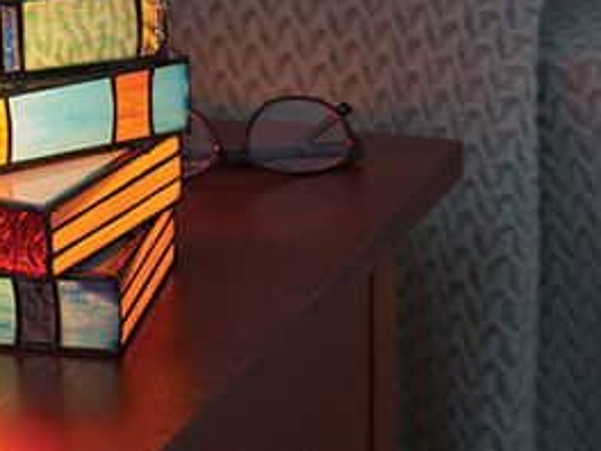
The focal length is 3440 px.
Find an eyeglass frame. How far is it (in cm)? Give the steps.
Location: (258, 165)
Edge pixels: (180, 149), (356, 133)
Size in pixels = √((356 − 180)² + (149 − 133)²) = 177 px
Actual size ≈ 8.4 cm
Distance = focal length × actual size ÷ size in pixels = 3440 × 8.4 ÷ 177 = 163.3 cm
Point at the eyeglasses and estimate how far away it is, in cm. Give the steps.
Location: (278, 140)
Edge pixels: (183, 146), (353, 133)
Size in pixels = √((353 − 183)² + (146 − 133)²) = 170 px
Actual size ≈ 8.2 cm
Distance = focal length × actual size ÷ size in pixels = 3440 × 8.2 ÷ 170 = 165.9 cm
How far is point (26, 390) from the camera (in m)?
1.359
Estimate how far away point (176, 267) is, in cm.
149.6
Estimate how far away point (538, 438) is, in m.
1.830
